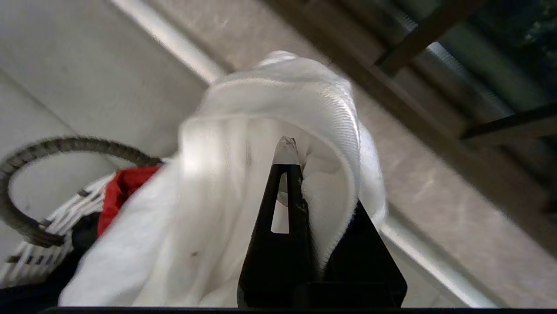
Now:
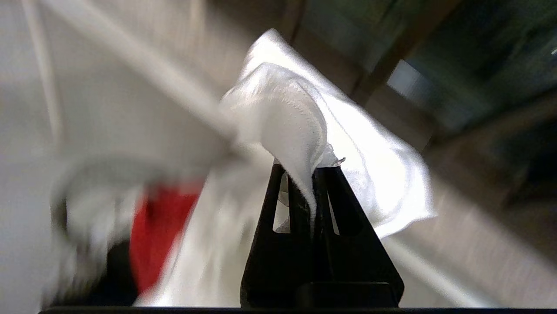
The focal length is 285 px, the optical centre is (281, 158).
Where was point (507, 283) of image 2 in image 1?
[532, 296]
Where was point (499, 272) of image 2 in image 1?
[524, 283]
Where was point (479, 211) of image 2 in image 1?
[510, 214]
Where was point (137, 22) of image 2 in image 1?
out of view
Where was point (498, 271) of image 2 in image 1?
[523, 282]
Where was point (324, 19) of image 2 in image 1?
out of view
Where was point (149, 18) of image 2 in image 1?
out of view
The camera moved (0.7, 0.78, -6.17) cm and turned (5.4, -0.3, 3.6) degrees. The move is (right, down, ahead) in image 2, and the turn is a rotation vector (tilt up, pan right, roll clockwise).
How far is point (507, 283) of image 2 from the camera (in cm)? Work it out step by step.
Match in image 1: (532, 296)
Lens distortion: small
With the camera's turn undone = (532, 296) rotated by (-5.4, 0.3, -3.6) degrees = (557, 314)
Shift in x = 557 - 507 = 50 px
Pixels from centre = 557 - 281 = 276 px
Depth = (focal length * move right - pixels from centre * move ahead) / shift = (285 * 0.7 - 276 * (-6.17)) / 50 = (199.5 - (-1702.92)) / 50 = 1902.42 / 50 = 38.0 cm
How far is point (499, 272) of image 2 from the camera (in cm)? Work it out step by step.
Match in image 1: (524, 283)
Lens distortion: small
With the camera's turn undone = (524, 283) rotated by (-5.4, 0.3, -3.6) degrees = (546, 300)
Shift in x = 546 - 499 = 47 px
Pixels from centre = 546 - 281 = 265 px
Depth = (focal length * move right - pixels from centre * move ahead) / shift = (285 * 0.7 - 265 * (-6.17)) / 47 = (199.5 - (-1635.05)) / 47 = 1834.55 / 47 = 39.0 cm
